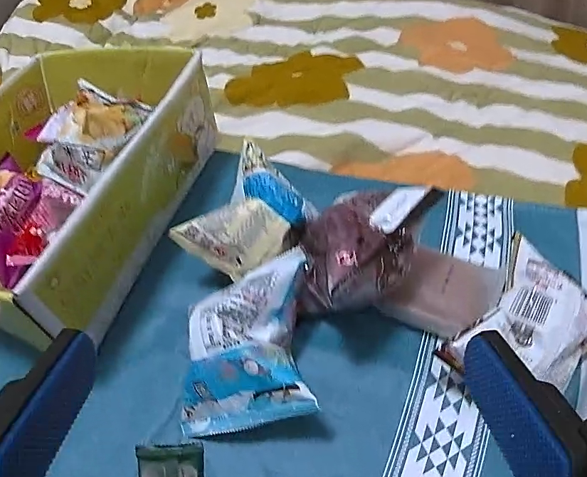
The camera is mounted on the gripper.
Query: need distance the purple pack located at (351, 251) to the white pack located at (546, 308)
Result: 14.0 cm
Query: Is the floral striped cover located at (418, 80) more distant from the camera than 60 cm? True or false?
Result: True
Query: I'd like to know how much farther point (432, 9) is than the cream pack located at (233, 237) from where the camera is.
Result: 66.3 cm
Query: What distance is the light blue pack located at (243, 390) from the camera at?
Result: 26.6 cm
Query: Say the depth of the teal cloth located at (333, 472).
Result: 27.4 cm
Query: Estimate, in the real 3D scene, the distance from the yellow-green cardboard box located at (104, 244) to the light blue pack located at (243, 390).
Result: 15.6 cm
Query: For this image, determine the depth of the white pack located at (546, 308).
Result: 25.5 cm
